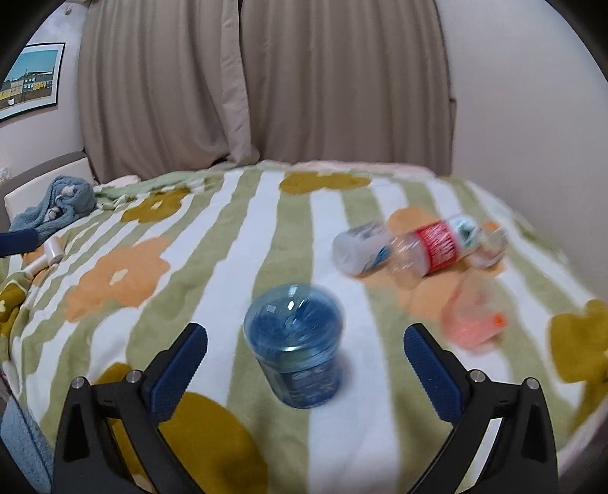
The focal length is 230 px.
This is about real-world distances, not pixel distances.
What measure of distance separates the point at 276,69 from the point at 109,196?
97.2 cm

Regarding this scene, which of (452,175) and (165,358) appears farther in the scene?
(452,175)

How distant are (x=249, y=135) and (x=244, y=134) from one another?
2.1 cm

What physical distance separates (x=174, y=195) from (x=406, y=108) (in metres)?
1.086

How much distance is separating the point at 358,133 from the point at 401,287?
0.996 meters

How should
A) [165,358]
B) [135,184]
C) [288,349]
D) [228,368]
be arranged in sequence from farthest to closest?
[135,184], [228,368], [288,349], [165,358]

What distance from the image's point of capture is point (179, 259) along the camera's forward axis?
0.337 m

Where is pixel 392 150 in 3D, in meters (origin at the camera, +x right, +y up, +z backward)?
(0.444, 0.546, -1.030)

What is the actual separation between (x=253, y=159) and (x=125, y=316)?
79.4 centimetres

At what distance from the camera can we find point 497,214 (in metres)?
0.383

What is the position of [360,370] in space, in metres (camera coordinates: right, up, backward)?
(0.045, -0.087, -0.168)

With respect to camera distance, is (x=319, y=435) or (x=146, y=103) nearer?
(x=319, y=435)

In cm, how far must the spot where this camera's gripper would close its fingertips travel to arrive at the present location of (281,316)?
1.5

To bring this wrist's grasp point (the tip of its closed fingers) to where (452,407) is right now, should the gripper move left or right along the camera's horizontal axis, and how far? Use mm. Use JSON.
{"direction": "right", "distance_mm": 51}

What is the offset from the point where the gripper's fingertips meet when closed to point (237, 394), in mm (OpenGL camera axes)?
(-51, -65, -23)

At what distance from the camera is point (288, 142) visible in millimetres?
1091

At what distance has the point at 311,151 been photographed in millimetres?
1115

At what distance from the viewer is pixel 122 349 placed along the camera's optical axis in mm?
186

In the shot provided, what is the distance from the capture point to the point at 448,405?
60 millimetres

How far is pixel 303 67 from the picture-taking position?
0.871 meters

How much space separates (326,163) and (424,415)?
1.044 metres

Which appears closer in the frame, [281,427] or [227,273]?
[281,427]

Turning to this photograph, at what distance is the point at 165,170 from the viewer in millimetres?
1089

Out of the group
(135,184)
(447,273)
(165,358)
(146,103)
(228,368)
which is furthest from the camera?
(146,103)

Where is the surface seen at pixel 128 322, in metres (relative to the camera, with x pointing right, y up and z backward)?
(-0.209, -0.075, -0.217)

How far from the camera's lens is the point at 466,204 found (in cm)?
41.3

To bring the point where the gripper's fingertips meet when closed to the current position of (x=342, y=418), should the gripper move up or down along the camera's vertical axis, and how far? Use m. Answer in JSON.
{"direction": "down", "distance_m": 0.072}
